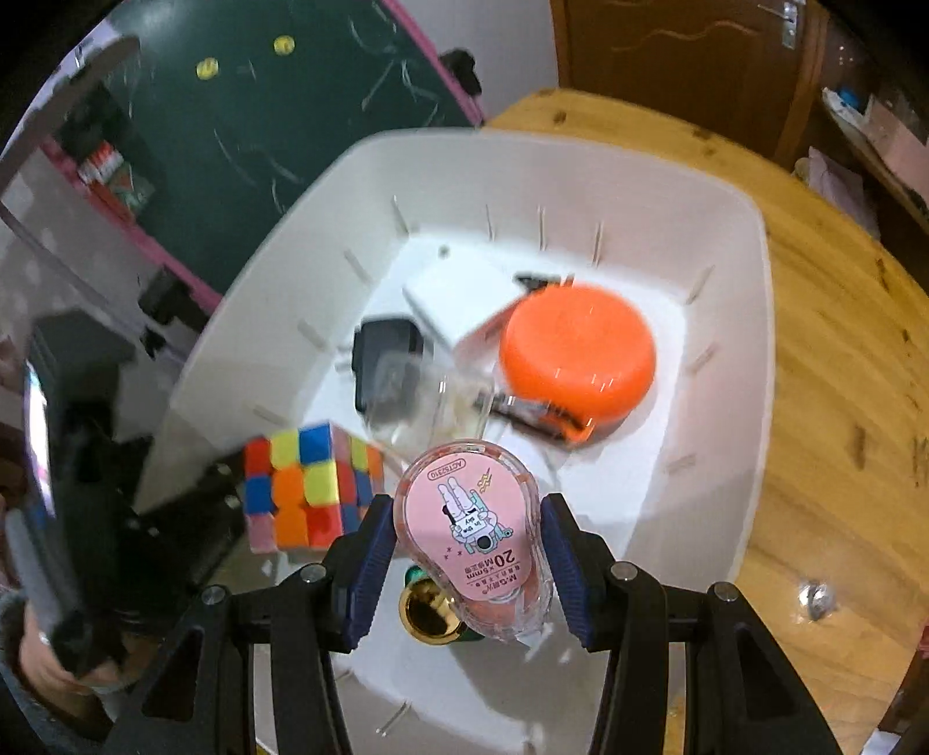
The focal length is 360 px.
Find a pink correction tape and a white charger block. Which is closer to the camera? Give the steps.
Pink correction tape: pixel (465, 504), depth ~ 11.2 cm
White charger block: pixel (463, 297), depth ~ 19.0 cm
Comparison: 11.2 < 19.0
Answer: pink correction tape
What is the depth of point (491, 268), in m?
0.19
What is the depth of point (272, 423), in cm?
20.9
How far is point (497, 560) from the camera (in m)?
0.11
